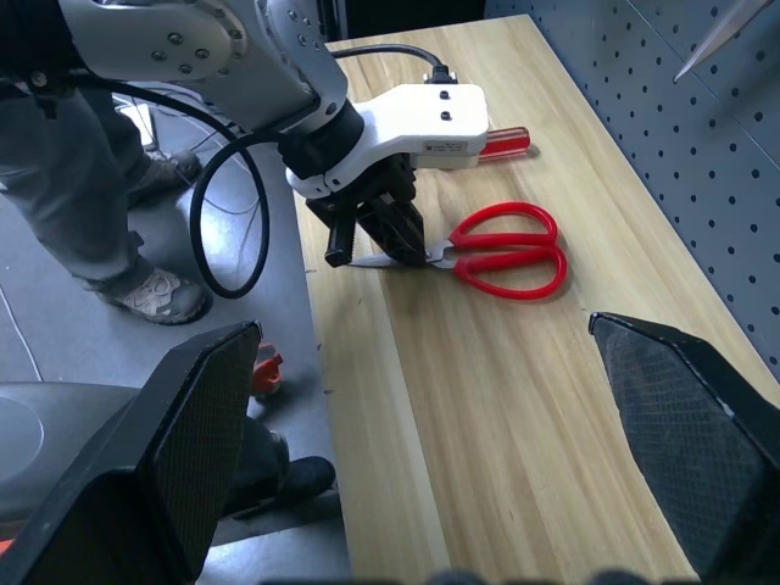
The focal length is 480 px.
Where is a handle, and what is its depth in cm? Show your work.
Pixel: (472, 265)
Edge pixels: (467, 283), (566, 269)
Size in pixels = √((566 - 467)² + (283 - 269)²) = 100 px
True size ≈ 7.2 cm
Depth = focal length × true size / size in pixels = 480 × 7.2 / 100 = 34.6 cm
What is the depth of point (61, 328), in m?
1.066
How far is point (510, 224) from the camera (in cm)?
38.0
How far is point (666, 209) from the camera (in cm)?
38.0
